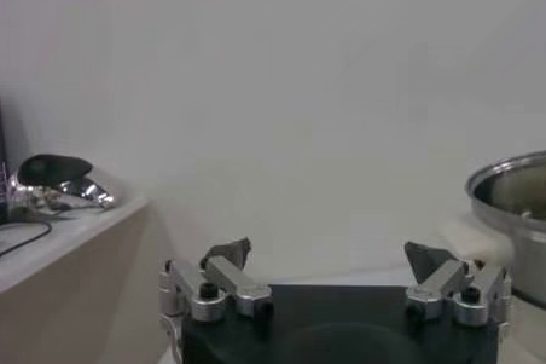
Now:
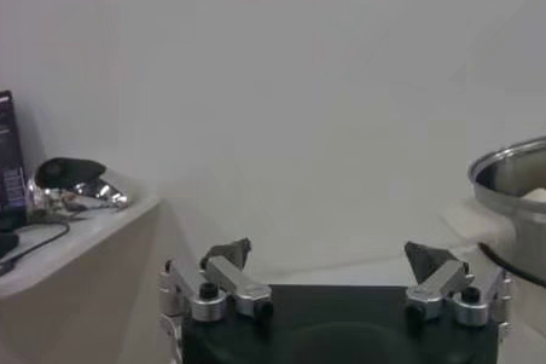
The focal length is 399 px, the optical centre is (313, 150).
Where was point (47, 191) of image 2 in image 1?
[30, 189]
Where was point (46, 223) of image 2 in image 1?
[27, 221]
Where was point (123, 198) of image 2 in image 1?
[110, 198]
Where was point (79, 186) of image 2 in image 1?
[63, 185]
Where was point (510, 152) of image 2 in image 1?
[508, 166]
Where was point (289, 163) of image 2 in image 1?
[281, 169]
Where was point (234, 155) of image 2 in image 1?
[226, 158]
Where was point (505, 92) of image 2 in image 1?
[502, 104]
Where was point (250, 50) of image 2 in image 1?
[246, 51]
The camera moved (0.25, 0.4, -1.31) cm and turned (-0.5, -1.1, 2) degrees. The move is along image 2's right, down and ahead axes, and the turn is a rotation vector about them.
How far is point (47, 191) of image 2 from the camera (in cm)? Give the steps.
In image 1: (30, 189)
Lens distortion: small
Without the rotation = (30, 189) rotated by (0.5, 1.1, -2) degrees = (43, 195)
Shift in x = 43 - 47 = -4 px, too small to triangulate
Depth ≈ 70.6 cm
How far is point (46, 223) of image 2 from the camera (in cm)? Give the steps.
In image 1: (27, 221)
Lens distortion: small
Without the rotation = (27, 221) rotated by (0.5, 1.1, -2) degrees = (41, 226)
Shift in x = 41 - 46 = -5 px, too small to triangulate
Depth ≈ 70.7 cm
